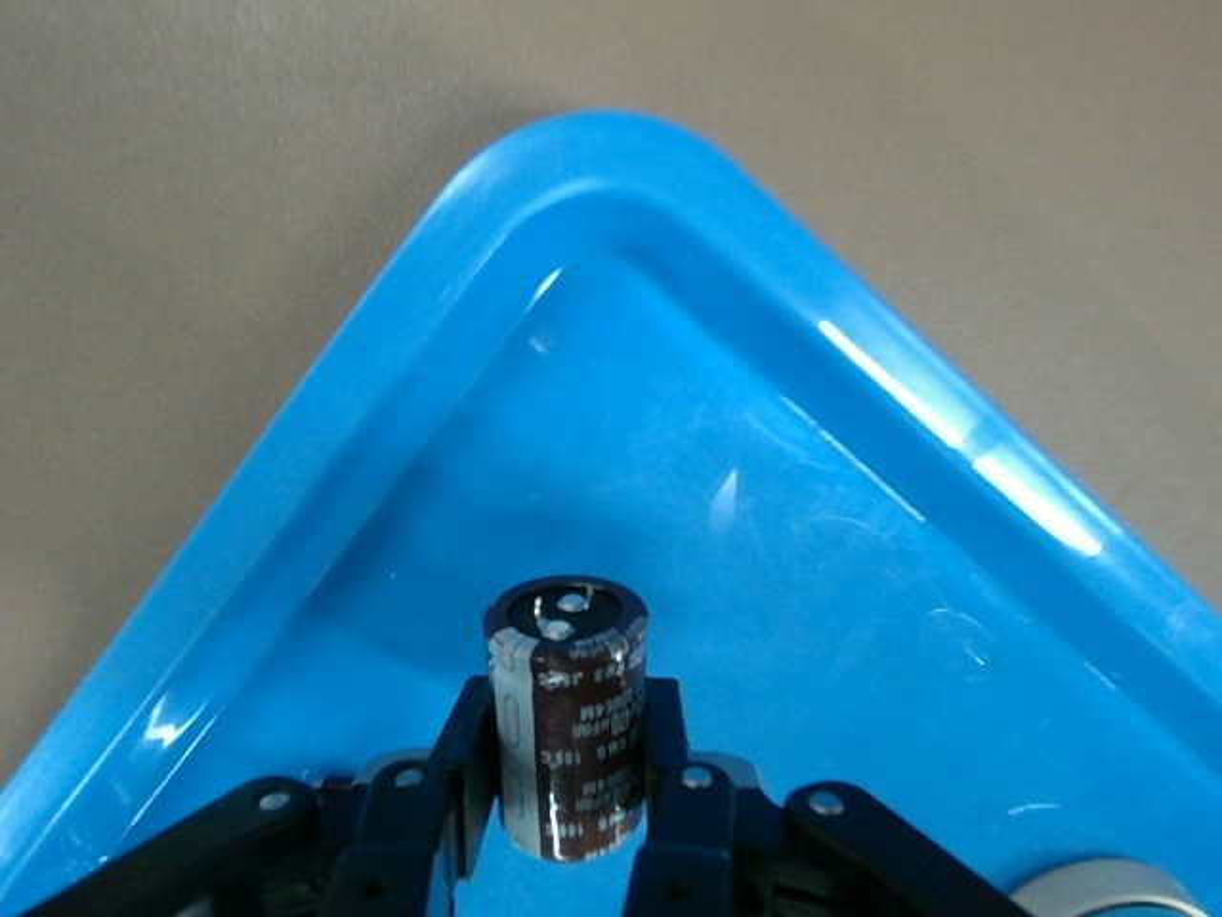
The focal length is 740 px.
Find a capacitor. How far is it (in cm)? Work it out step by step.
Position in the image: (566, 635)
Edges: (566, 577), (566, 860)
Size in the image = 860 − 577 = 283 px
Actual size ≈ 5.2 cm
Distance from the camera = focal length × actual size / size in the image = 740 × 5.2 / 283 = 13.6 cm
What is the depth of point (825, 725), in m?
0.19
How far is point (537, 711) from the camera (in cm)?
12.8
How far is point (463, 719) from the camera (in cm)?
14.1
